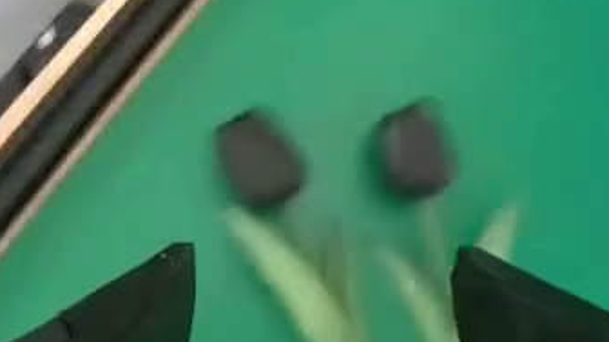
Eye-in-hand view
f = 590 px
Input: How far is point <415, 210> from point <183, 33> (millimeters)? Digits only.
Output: 154
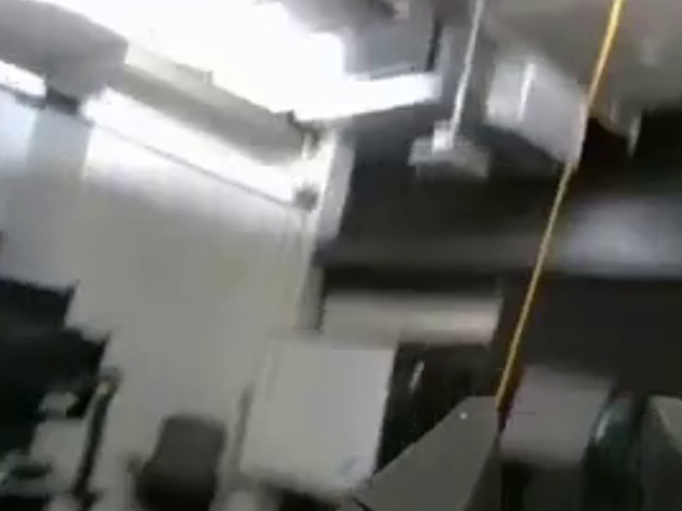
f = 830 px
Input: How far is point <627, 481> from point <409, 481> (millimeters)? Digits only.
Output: 3622
